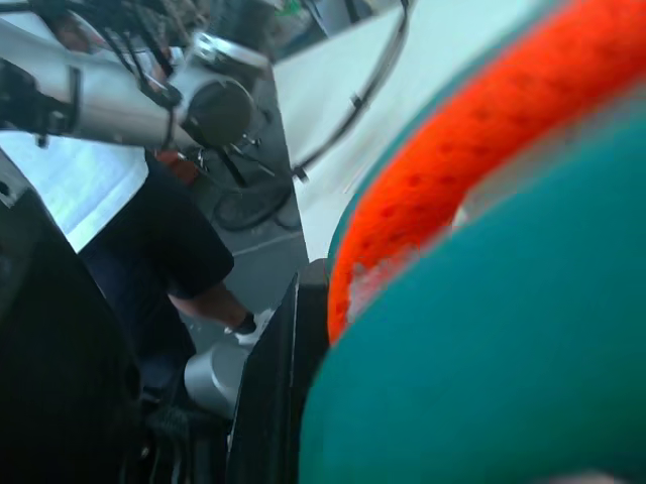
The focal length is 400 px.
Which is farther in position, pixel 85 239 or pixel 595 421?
pixel 85 239

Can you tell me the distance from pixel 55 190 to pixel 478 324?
683mm

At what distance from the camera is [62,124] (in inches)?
11.76

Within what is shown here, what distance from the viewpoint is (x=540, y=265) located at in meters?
0.051

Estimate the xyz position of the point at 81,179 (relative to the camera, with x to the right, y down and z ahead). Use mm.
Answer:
(-367, -96, 614)

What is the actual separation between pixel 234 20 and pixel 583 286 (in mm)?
350

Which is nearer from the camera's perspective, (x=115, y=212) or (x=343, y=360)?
(x=343, y=360)

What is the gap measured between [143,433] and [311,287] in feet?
1.170

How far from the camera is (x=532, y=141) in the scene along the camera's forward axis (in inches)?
2.94

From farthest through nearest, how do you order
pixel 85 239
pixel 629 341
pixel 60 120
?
pixel 85 239
pixel 60 120
pixel 629 341

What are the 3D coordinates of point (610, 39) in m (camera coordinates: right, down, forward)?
(0.048, -0.033, 0.065)

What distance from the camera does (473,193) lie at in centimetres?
7.6

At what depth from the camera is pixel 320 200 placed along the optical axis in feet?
1.322

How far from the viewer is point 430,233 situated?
0.243 ft

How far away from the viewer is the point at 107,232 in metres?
0.698

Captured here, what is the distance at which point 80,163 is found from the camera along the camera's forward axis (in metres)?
0.612

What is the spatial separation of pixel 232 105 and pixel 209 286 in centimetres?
65.1

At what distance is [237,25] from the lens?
1.073ft

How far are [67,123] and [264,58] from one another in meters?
0.167

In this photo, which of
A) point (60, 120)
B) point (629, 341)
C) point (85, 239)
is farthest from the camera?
point (85, 239)

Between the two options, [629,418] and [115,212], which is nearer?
[629,418]

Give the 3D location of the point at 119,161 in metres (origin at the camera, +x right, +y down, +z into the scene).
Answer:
(-0.326, -0.131, 0.652)

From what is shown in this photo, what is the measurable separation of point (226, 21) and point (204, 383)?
38.3 cm
